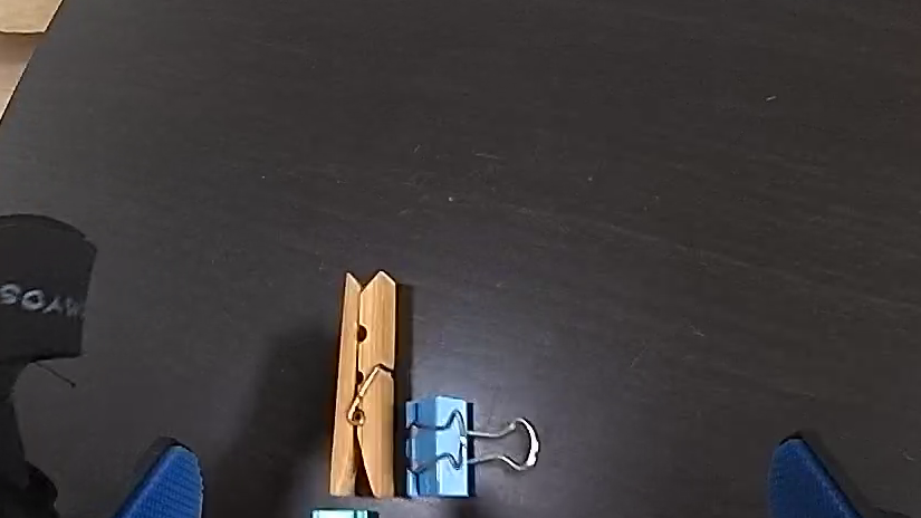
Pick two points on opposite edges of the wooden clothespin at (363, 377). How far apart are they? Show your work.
Actual size ~ 5.6 cm
Edge pixels: (363, 284), (363, 495)
Apparent size = 495 - 284 = 211 px
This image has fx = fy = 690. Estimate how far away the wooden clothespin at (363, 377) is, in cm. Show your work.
Distance = focal length * actual size / apparent size = 690 * 5.6 / 211 = 18.3 cm
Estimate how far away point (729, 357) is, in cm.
16.2
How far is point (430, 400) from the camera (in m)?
0.173
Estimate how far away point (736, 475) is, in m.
0.152
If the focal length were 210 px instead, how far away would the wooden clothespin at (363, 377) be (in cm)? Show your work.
Distance = focal length * actual size / apparent size = 210 * 5.6 / 211 = 5.6 cm
